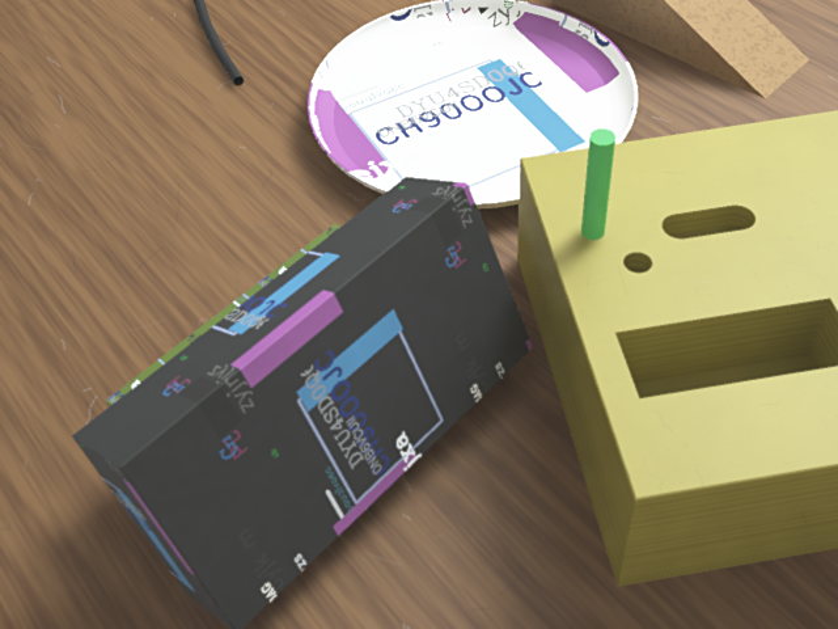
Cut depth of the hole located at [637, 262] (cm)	0.9
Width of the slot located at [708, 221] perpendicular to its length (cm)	1.4
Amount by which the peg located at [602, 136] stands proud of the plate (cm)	4.8
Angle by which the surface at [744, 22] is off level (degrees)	25
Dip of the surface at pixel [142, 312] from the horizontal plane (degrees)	0
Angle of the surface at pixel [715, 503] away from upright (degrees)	0
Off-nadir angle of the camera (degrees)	40
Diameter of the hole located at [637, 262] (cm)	1.1
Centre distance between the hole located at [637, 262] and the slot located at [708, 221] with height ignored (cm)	3.6
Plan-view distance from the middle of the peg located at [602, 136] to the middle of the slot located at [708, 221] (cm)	4.5
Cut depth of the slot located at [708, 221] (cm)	1.1
